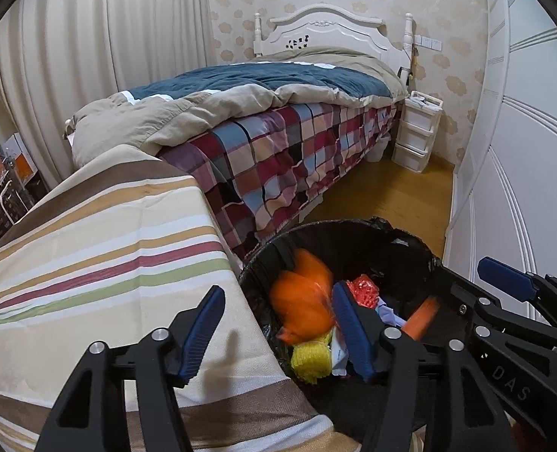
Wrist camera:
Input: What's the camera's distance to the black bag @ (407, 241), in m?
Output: 0.277 metres from the camera.
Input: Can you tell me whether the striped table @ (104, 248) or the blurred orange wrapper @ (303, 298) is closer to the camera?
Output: That would be the striped table.
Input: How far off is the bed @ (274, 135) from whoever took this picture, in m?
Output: It's roughly 0.534 metres from the lens.
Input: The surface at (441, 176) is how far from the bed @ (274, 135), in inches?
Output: Best guess: 63.1 inches.
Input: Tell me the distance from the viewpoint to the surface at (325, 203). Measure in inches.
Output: That's 47.8 inches.
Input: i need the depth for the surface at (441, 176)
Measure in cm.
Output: It's roughly 146.6 centimetres from the lens.
